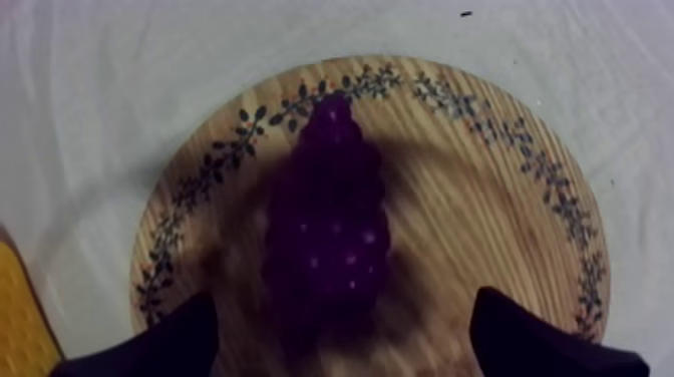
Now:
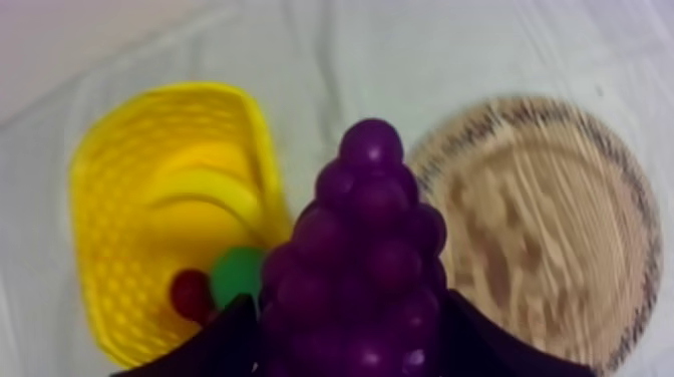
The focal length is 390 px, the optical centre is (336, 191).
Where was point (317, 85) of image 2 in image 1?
[44, 176]
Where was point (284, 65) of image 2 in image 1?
[15, 158]
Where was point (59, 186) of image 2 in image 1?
out of view
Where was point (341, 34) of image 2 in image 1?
[56, 94]
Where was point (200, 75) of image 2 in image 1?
out of view
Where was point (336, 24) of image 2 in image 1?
[51, 81]
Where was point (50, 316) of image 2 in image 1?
out of view
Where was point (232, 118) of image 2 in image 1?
out of view
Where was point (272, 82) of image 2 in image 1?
[10, 183]
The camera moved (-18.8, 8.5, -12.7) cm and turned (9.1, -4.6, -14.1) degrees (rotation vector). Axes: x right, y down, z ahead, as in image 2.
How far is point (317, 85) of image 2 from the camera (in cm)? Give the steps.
Match in image 1: (44, 176)
Lens distortion: too large to triangulate
Estimated depth ≈ 39.4 cm
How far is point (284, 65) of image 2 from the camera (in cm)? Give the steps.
Match in image 1: (15, 158)
Lens distortion: too large to triangulate
Estimated depth ≈ 40.2 cm
